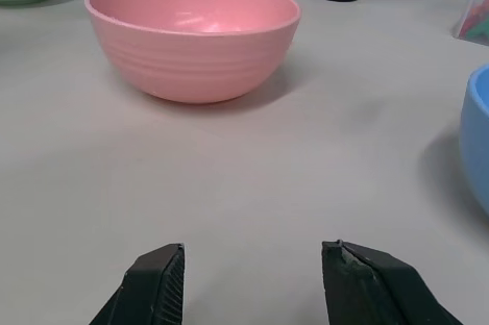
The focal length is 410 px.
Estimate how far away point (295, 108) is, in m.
0.269
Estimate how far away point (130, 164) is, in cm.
21.2
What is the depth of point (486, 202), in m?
0.177
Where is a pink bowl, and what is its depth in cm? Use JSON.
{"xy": [199, 49], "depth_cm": 20.8}
